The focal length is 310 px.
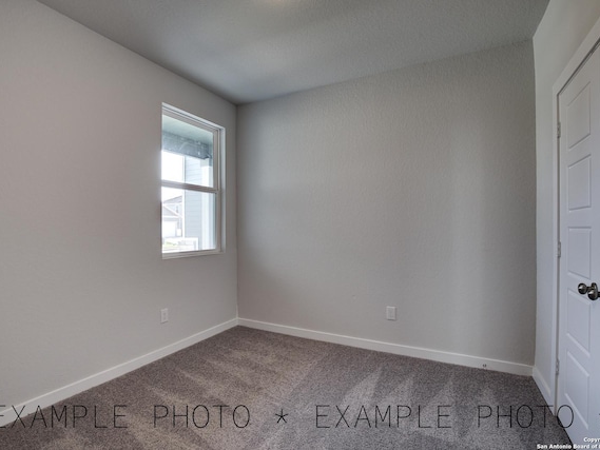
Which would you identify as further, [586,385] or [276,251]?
[276,251]

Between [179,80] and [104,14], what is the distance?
868mm

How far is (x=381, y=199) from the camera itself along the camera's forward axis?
9.54ft

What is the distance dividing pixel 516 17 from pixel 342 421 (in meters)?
2.86

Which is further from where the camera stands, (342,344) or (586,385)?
(342,344)

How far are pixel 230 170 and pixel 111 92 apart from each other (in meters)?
1.44

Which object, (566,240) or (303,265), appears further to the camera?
(303,265)

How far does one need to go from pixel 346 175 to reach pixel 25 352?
9.08 feet

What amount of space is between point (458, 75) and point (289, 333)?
2904 millimetres

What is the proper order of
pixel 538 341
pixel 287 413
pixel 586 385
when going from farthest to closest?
pixel 538 341 > pixel 287 413 > pixel 586 385

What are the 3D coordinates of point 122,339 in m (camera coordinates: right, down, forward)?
(-1.40, 0.91, 2.40)

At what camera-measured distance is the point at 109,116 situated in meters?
2.30

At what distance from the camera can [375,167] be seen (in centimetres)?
293

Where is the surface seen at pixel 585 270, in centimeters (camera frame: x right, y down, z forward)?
(139, 22, 155)

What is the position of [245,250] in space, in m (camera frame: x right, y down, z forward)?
(-0.65, 0.30, 3.62)

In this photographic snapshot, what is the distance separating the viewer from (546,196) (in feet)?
6.93

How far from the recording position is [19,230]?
1.83 metres

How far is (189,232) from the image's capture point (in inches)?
122

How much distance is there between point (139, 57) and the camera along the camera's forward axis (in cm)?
253

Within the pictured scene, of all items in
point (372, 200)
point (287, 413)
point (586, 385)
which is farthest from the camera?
point (372, 200)

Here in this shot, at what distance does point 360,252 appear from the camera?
3.01m

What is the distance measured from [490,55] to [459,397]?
2.58 meters

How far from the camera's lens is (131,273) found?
247cm
